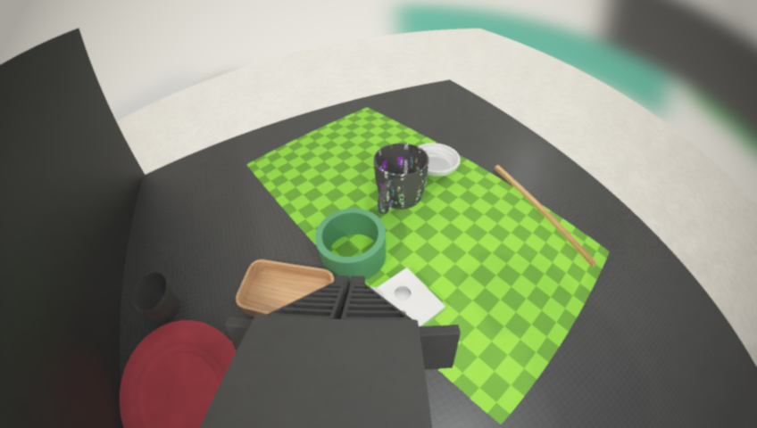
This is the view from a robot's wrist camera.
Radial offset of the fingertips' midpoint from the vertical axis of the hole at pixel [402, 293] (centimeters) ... 10.1
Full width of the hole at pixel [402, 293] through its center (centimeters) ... 2.1
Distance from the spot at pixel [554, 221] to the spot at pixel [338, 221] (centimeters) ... 35.4
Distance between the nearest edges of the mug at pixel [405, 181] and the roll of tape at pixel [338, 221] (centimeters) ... 1.6
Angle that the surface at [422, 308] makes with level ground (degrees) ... 0
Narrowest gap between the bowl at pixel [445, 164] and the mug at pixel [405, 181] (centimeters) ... 1.2
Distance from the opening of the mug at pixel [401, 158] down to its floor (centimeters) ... 6.8
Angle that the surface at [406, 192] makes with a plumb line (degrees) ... 4
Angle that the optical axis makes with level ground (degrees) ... 47
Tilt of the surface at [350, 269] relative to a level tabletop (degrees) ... 90
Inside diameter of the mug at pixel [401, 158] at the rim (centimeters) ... 8.1
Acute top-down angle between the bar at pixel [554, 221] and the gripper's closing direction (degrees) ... 65
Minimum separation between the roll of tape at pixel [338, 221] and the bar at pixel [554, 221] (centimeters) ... 27.1
